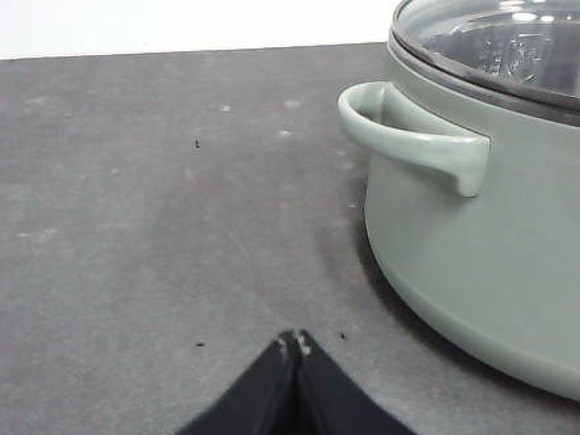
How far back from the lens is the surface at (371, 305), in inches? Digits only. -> 12.9
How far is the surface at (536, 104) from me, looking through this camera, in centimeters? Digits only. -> 20.4
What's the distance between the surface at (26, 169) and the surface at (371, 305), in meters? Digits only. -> 0.309
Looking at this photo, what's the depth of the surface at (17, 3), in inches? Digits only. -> 27.9
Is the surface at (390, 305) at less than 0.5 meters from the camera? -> yes
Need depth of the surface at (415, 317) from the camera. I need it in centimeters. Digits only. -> 31.9
